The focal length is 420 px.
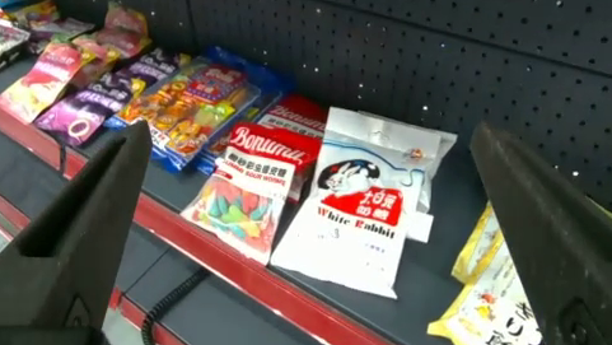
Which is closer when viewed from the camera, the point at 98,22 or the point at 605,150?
the point at 605,150

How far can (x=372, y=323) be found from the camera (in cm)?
43.3

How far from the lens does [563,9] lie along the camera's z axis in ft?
1.411

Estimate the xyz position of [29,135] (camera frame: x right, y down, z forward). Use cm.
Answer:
(-43.0, -5.7, 62.4)

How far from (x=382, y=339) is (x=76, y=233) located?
1.309ft

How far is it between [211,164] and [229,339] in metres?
0.412

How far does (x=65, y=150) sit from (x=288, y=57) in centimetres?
36.2

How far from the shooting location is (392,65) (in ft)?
1.874

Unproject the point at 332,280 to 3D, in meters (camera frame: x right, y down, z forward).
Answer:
(0.028, 0.116, 0.459)

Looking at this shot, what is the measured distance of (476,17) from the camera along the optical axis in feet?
1.561

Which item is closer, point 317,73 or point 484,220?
point 484,220

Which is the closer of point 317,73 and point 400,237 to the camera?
point 400,237

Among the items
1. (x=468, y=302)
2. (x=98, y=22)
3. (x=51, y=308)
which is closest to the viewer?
(x=51, y=308)

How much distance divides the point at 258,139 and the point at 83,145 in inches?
10.55

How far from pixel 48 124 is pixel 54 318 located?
2.133 ft

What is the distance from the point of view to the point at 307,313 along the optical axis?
464 millimetres

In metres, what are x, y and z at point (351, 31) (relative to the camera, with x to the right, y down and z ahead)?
(0.062, -0.192, 0.567)

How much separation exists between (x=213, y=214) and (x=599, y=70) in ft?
1.472

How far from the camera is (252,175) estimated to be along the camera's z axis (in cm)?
52.1

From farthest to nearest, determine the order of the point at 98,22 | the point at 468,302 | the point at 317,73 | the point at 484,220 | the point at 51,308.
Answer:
1. the point at 98,22
2. the point at 317,73
3. the point at 484,220
4. the point at 468,302
5. the point at 51,308

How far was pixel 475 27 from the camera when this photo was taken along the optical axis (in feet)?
1.587

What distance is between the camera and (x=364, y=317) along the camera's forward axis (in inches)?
17.20

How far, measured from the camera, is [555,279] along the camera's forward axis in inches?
3.64
